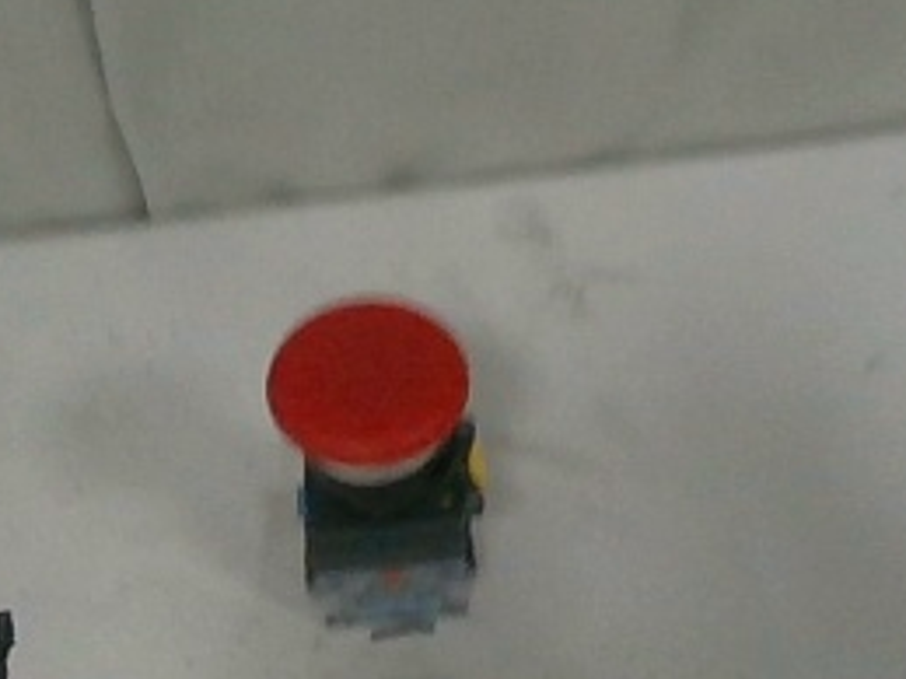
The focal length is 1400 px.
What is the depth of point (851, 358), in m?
0.351
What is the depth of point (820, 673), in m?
0.300
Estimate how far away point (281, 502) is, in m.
0.333
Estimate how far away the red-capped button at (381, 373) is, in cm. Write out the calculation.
Physical size ~ 3.7 cm
Opposite edges: (302, 453), (436, 319)
Apparent size = sqrt((436 - 302)**2 + (453 - 319)**2) = 190 px
Distance from the camera = focal length * physical size / apparent size = 1400 * 3.7 / 190 = 27.3 cm
